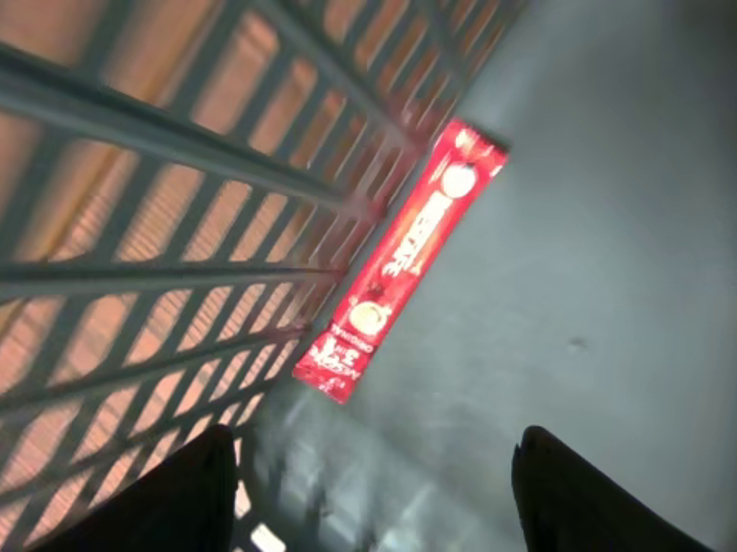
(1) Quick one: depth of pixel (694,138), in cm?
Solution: 23.0
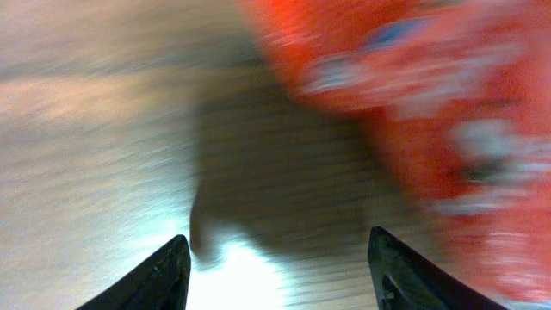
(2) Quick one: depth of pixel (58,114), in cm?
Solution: 9.5
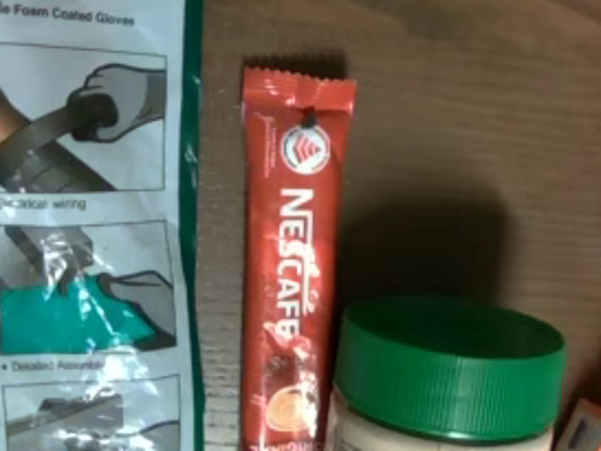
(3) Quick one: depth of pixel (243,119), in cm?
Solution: 21.9
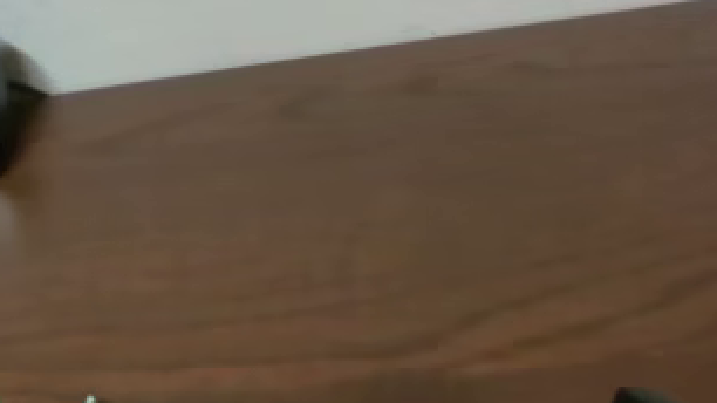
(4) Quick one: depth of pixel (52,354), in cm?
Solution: 34.3
